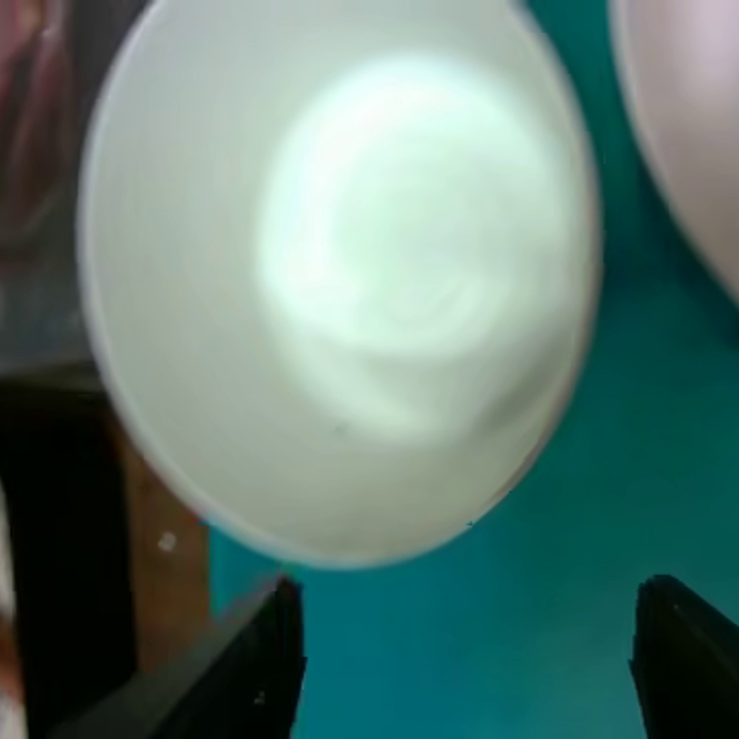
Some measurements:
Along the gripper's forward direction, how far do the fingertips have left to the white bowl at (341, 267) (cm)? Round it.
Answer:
Something like 10 cm.
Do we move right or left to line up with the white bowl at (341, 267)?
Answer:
I'm going with left.
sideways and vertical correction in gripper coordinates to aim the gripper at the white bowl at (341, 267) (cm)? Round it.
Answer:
You'd move 3 cm left and 2 cm up.
